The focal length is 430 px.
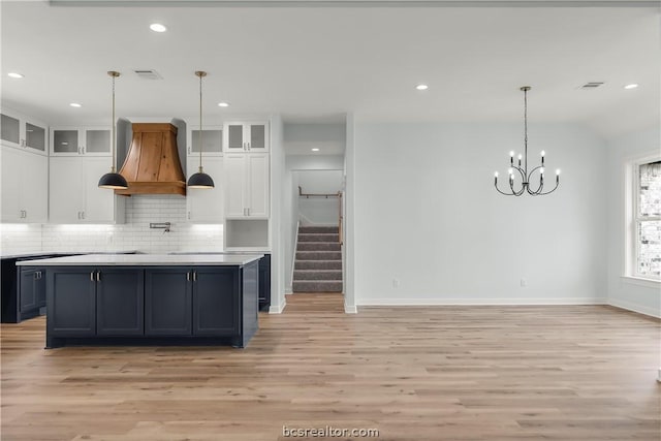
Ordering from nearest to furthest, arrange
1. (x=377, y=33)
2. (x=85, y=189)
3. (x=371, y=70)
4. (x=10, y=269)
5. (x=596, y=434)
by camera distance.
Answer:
(x=596, y=434), (x=377, y=33), (x=371, y=70), (x=10, y=269), (x=85, y=189)

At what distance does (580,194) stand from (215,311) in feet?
19.8

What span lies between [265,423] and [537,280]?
569 cm

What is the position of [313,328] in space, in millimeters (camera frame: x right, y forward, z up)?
(-211, 5359, -1342)

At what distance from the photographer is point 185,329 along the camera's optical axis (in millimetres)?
4434

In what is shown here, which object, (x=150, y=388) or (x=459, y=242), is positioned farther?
(x=459, y=242)

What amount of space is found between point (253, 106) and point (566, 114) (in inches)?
183

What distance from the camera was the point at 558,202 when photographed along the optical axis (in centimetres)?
705

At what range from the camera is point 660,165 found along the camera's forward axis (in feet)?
20.7

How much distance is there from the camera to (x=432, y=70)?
476cm

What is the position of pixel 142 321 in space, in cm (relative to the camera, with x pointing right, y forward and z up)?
(-193, 443, -104)

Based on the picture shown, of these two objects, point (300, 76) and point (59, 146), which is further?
point (59, 146)

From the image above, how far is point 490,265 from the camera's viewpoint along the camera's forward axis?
7.01m

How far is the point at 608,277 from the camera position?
6.98m

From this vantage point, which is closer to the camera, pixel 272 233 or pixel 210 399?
pixel 210 399

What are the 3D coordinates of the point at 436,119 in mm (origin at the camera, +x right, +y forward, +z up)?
(1682, 6883, 1608)

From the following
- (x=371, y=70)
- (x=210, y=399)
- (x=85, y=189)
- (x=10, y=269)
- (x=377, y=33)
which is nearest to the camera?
(x=210, y=399)

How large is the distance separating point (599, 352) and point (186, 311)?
4.16 meters

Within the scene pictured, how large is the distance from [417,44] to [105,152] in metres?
5.24

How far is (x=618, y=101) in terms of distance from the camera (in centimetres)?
586

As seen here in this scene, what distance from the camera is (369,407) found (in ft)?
9.80

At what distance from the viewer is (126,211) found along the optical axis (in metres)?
7.20

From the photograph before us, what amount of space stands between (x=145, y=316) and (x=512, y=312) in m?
4.95
